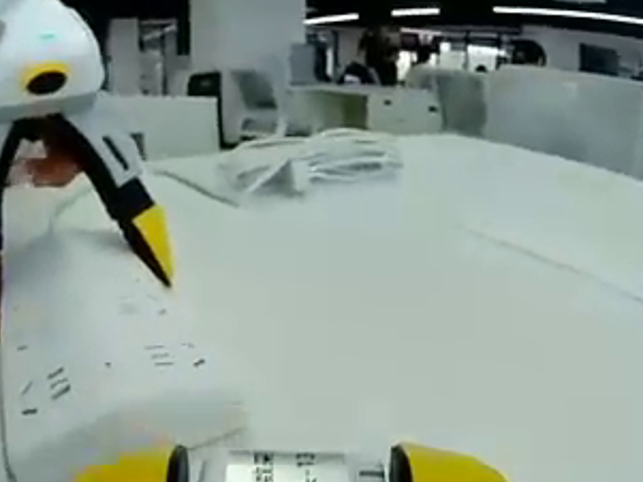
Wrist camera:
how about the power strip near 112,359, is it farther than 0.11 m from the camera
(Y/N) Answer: Y.
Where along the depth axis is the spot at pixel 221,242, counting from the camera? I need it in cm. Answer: 35.4
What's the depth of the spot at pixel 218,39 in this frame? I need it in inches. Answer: 159.9
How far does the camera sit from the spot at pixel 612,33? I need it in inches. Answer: 154.8
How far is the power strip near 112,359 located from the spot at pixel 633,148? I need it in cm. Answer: 111.0
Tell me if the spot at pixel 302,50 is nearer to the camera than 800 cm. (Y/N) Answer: Y.
